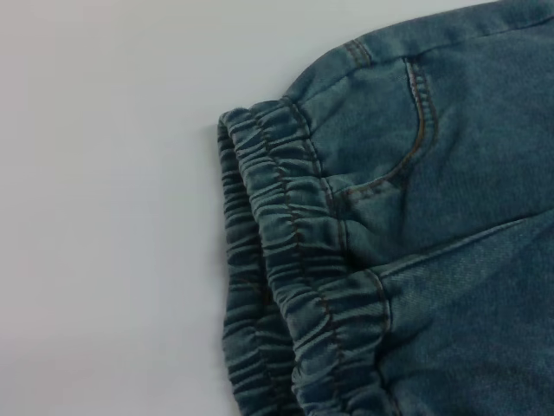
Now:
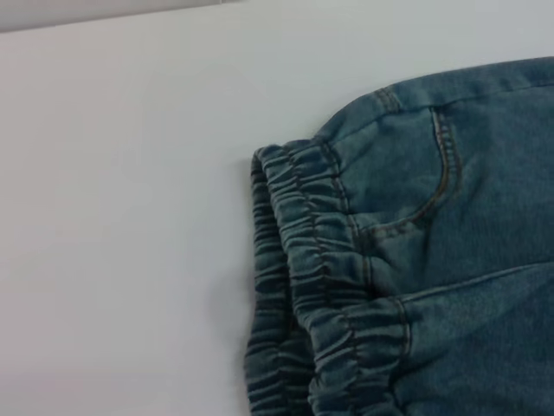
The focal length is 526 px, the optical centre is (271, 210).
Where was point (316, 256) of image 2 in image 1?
[288, 223]
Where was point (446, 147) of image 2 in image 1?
[421, 99]
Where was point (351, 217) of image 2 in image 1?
[324, 180]
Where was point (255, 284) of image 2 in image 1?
[228, 258]
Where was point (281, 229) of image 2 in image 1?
[251, 197]
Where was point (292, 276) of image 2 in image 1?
[264, 246]
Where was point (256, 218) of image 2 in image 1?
[225, 187]
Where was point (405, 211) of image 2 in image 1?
[381, 170]
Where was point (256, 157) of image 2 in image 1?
[222, 122]
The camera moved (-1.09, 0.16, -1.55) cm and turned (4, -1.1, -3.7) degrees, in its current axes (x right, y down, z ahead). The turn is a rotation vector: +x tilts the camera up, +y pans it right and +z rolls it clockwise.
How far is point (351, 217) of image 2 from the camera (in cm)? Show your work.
Match in image 1: (324, 180)
Lens distortion: small
With the camera's turn undone = (324, 180) rotated by (-4, 1.1, 3.7) degrees = (335, 221)
Disparity in x = 335 − 351 = -16 px
Pixels from centre = 335 − 271 = 64 px
Depth = (focal length × move right − pixels from centre × move ahead) / disparity = (526 × (-1.09) − 64 × (-1.55)) / (-16) = (-573.34 − (-99.2)) / (-16) = -474.14 / (-16) = 29.6 cm
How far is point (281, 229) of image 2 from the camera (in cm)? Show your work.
Match in image 1: (251, 197)
Lens distortion: small
With the camera's turn undone = (251, 197) rotated by (-4, 1.1, 3.7) degrees = (261, 233)
Disparity in x = 261 − 281 = -20 px
Pixels from centre = 261 − 271 = -10 px
Depth = (focal length × move right − pixels from centre × move ahead) / disparity = (526 × (-1.09) − (-10) × (-1.55)) / (-20) = (-573.34 − 15.5) / (-20) = -588.84 / (-20) = 29.4 cm
